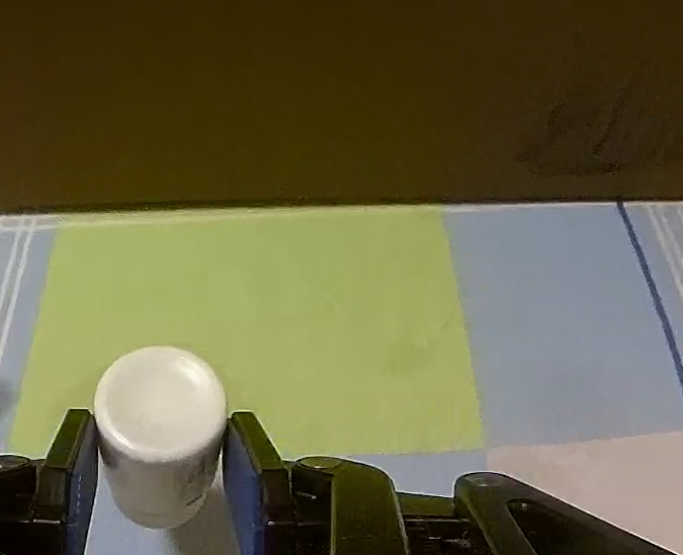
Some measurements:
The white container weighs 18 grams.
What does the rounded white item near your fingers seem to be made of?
Smooth, glossy plastic
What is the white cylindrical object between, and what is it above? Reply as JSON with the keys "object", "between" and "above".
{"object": "white cylindrical object", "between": "gripper fingers", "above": "checked cloth"}
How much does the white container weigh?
18 grams
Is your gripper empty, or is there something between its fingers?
There is a white object between the gripper's fingers.
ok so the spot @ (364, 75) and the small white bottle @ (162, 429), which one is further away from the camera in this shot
The spot @ (364, 75).
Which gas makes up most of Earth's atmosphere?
Nitrogen
